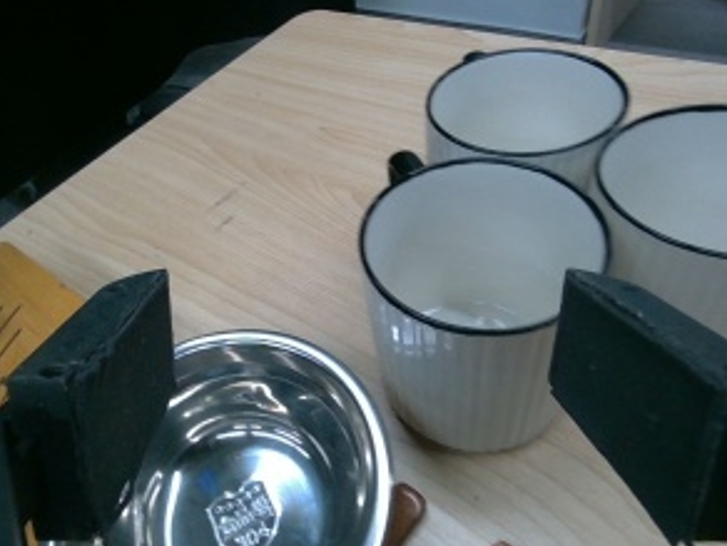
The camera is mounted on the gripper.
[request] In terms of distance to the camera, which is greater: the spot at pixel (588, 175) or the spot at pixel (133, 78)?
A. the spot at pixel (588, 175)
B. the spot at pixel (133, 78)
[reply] B.
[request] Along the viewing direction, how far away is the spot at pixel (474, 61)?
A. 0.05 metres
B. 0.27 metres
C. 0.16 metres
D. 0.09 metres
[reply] B.
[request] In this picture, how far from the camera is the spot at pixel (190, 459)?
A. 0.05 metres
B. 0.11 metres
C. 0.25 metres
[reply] C.
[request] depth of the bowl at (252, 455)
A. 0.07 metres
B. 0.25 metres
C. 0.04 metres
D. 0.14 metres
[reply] B.
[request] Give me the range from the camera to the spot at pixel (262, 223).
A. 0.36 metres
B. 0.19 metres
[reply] A.
